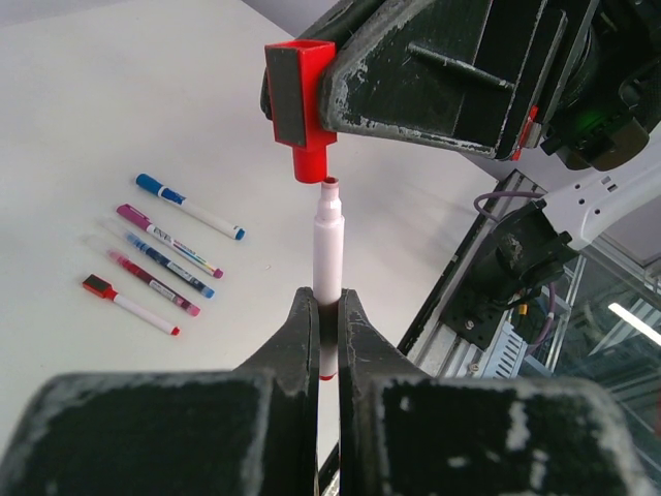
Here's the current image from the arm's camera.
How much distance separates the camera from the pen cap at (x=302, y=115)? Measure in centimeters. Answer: 9.0
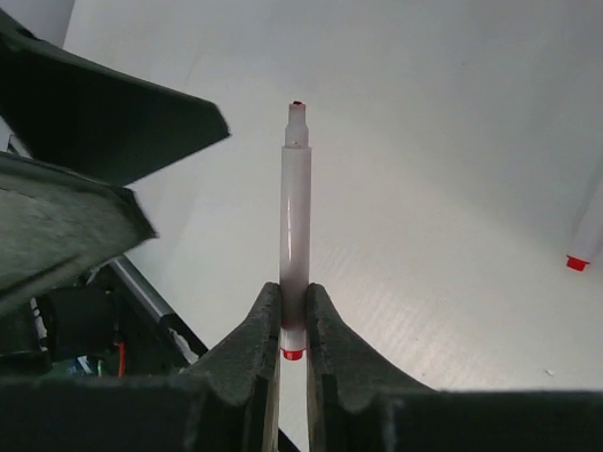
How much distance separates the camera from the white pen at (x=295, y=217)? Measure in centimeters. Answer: 13.4
